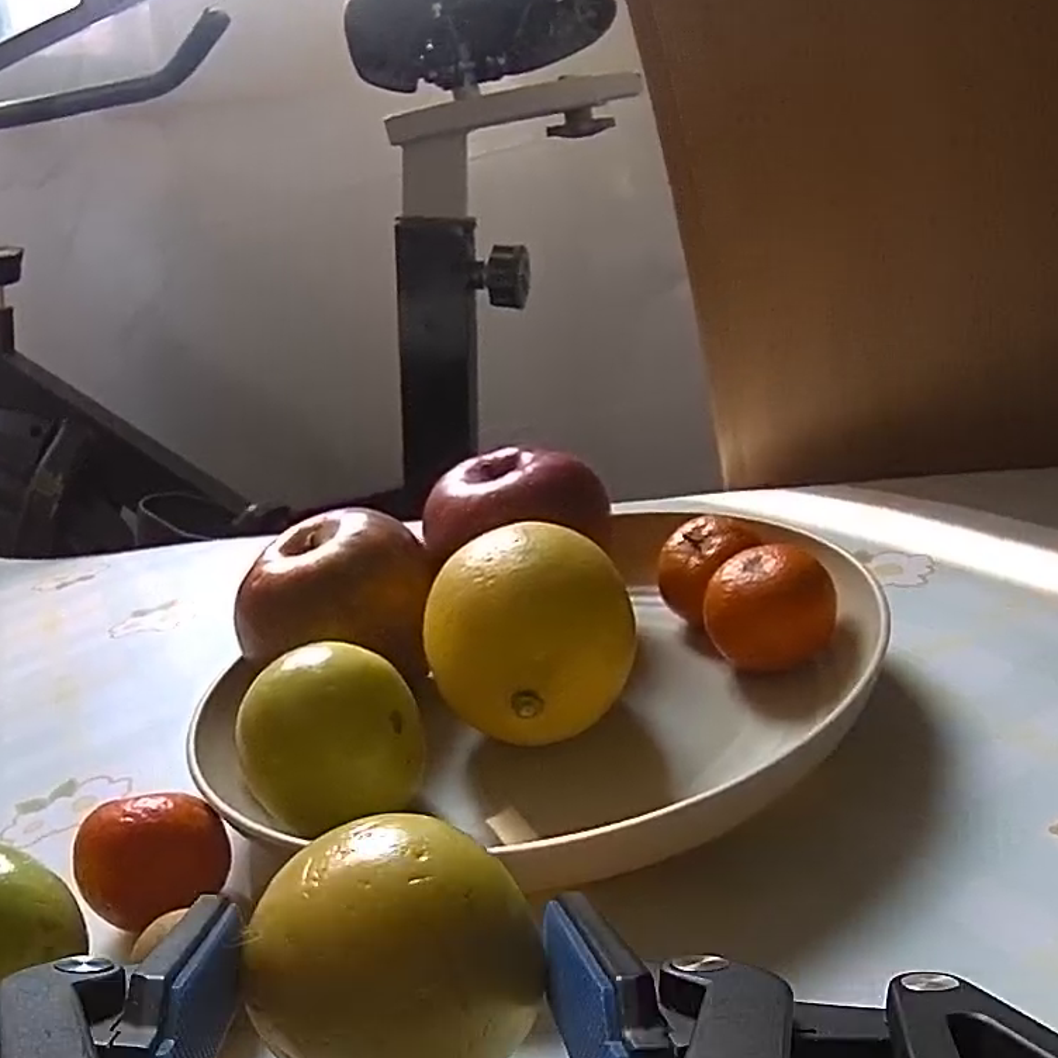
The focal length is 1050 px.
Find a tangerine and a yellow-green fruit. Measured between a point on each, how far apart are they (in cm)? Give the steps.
Tangerine: at (774, 604), depth ≈ 27.0 cm
Yellow-green fruit: at (390, 960), depth ≈ 12.1 cm
Offset across the image ≈ 11.5 cm
Depth offset = 27.0 - 12.1 = 14.9 cm
Straight-line distance = √(offset across the image² + depth offset²) = √(11.5² + 14.9²) = 18.8 cm
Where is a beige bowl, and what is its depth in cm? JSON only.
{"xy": [704, 743], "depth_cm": 26.3}
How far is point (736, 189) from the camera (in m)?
0.421
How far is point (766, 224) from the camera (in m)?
0.424
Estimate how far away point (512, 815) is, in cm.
25.8
